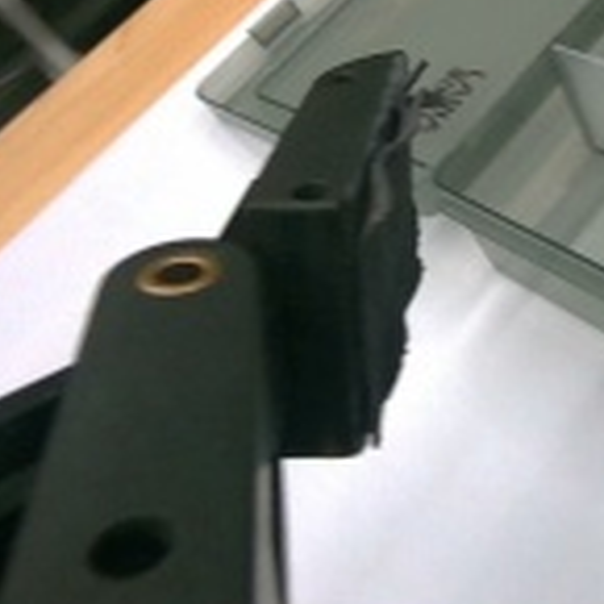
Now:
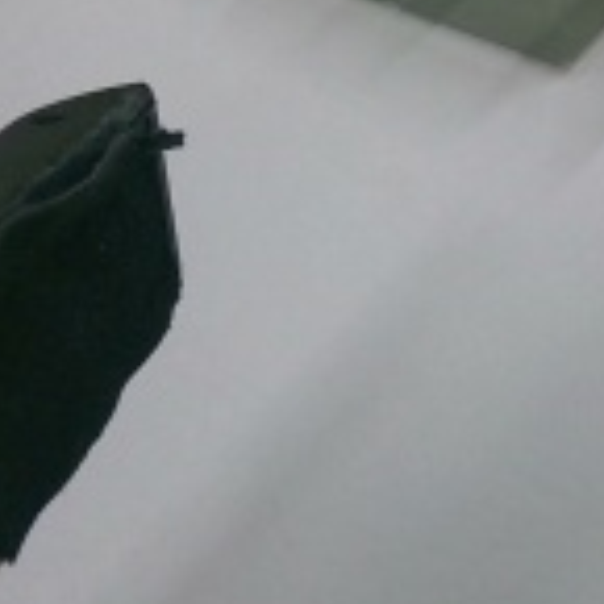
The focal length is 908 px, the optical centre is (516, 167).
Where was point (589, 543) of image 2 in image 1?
out of view
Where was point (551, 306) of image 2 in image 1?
out of view
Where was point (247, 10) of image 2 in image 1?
[495, 354]
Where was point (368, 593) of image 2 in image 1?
out of view
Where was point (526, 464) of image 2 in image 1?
out of view
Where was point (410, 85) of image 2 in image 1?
out of view
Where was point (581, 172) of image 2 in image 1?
out of view
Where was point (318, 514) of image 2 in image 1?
out of view
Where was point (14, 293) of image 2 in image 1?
on the gripper
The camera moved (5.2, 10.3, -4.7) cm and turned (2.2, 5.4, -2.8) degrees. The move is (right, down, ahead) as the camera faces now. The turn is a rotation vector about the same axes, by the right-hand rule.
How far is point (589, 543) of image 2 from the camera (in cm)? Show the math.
In image 1: out of view, so can't triangulate
Depth by eye ≈ 15.1 cm
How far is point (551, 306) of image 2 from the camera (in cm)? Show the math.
In image 1: out of view, so can't triangulate
Depth by eye ≈ 18.3 cm
